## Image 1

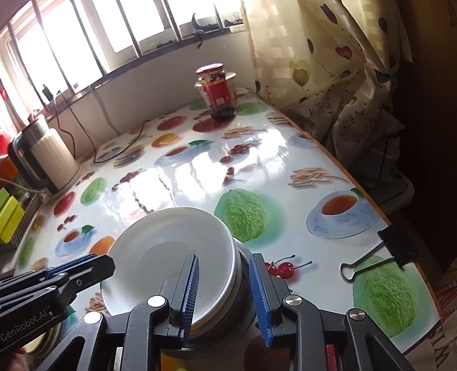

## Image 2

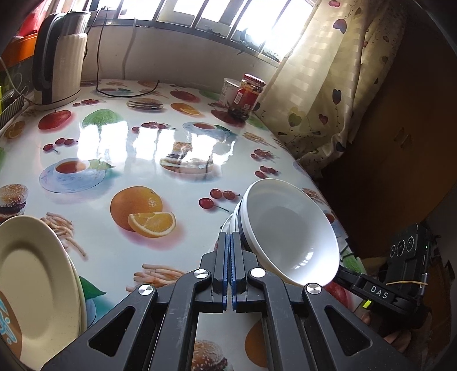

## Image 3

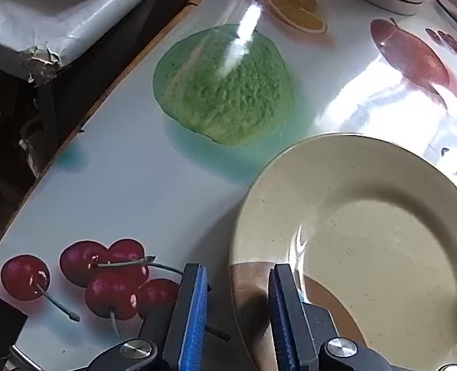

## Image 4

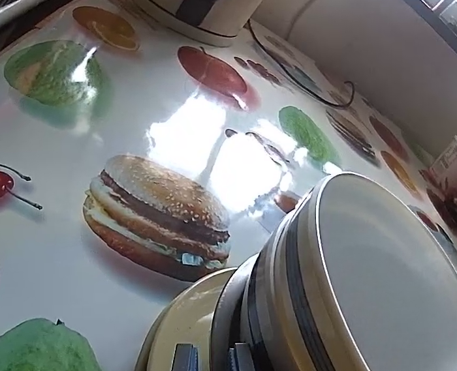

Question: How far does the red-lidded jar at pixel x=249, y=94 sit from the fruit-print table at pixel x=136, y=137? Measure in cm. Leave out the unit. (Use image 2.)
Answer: 31.7

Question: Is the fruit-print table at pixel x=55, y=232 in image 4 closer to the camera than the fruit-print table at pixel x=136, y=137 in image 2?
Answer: Yep.

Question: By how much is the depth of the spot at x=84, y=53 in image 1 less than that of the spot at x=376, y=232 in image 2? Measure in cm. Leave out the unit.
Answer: 20.3

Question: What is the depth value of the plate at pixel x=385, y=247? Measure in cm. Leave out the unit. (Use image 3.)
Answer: 15.5

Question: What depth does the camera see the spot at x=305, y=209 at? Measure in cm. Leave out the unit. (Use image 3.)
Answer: 15.0

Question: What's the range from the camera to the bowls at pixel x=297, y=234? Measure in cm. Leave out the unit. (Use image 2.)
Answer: 16.6

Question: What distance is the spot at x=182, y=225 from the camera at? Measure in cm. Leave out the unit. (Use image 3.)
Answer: 15.0

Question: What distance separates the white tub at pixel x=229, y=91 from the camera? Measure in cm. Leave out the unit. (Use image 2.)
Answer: 49.3

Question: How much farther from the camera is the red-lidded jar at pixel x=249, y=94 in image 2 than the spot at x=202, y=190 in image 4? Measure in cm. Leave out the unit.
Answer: 16.3

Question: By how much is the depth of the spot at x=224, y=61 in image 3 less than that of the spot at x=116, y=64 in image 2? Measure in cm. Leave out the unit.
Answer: 20.4

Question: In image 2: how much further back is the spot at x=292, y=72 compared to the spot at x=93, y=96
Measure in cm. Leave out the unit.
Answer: 21.9

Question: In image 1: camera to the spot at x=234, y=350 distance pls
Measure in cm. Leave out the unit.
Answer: 15.1

